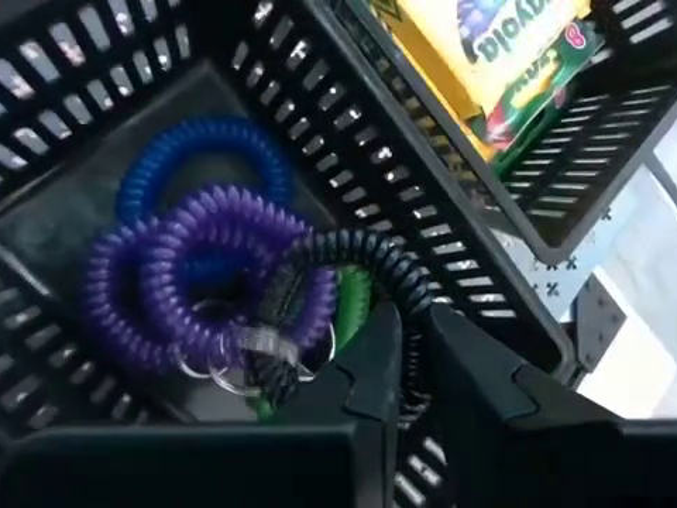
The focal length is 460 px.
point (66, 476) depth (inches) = 1.5
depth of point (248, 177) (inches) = 6.4
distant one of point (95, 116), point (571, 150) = point (571, 150)
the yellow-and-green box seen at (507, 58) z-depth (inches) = 6.2
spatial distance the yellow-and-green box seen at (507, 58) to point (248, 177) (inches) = 3.9
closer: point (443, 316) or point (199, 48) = point (443, 316)
